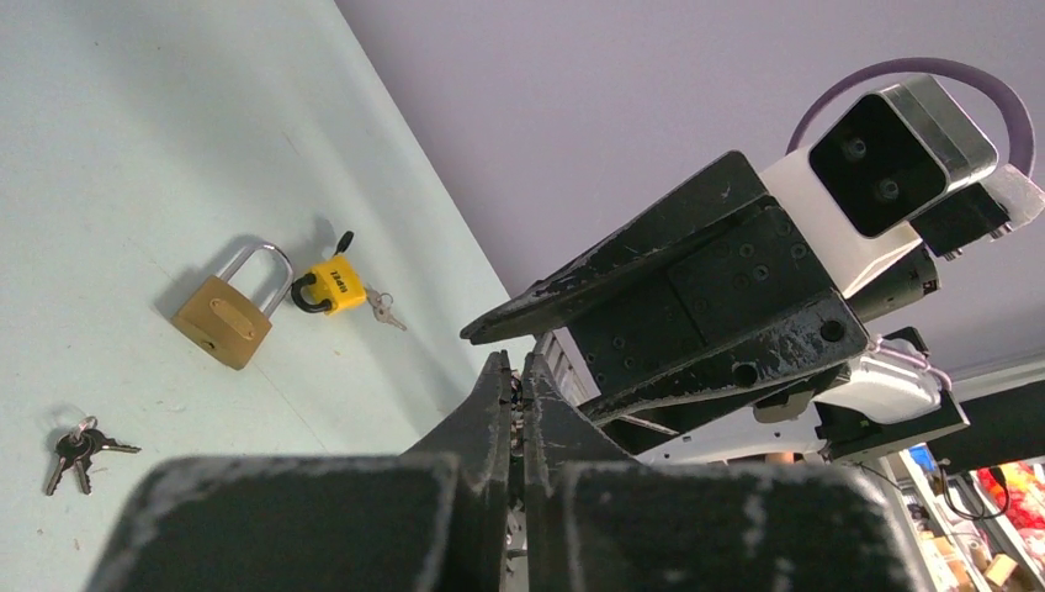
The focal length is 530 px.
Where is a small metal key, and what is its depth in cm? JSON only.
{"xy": [386, 311], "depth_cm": 54.8}
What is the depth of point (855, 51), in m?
0.631
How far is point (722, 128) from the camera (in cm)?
70.1
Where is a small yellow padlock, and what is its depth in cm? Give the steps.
Position in the image: (332, 283)
Edge pixels: (292, 283), (353, 270)
Apparent size = sqrt((353 - 292)^2 + (283 - 270)^2) = 62 px
Physical size ≈ 5.4 cm
Distance = focal length * physical size / apparent size = 530 * 5.4 / 62 = 46.2 cm
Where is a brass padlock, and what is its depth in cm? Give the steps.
Position in the image: (219, 320)
Edge pixels: (212, 275), (270, 322)
Apparent size = sqrt((270 - 212)^2 + (322 - 275)^2) = 75 px
Physical size ≈ 5.2 cm
Distance = focal length * physical size / apparent size = 530 * 5.2 / 75 = 36.7 cm
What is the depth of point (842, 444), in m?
0.491
